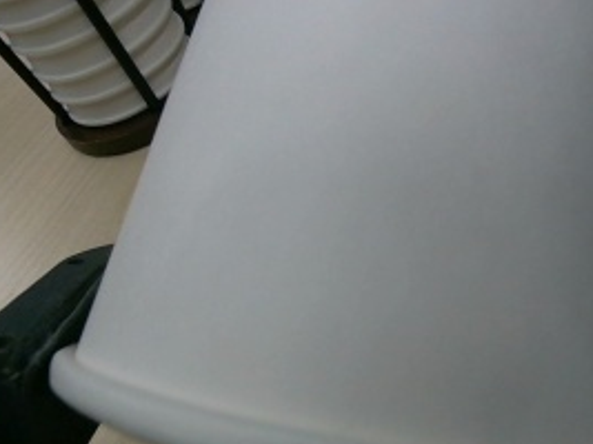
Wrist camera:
### Tell me the distance between the camera and the cup at pixel (405, 185). Report lengths in cm. Roughly is fine. Leave out the unit.
6

### Is the point at (112, 172) at less than 70 centimeters from the camera? Return a boolean.
true

### Is the point at (296, 98) in excess of 10 centimeters from the lens? Return a boolean.
false

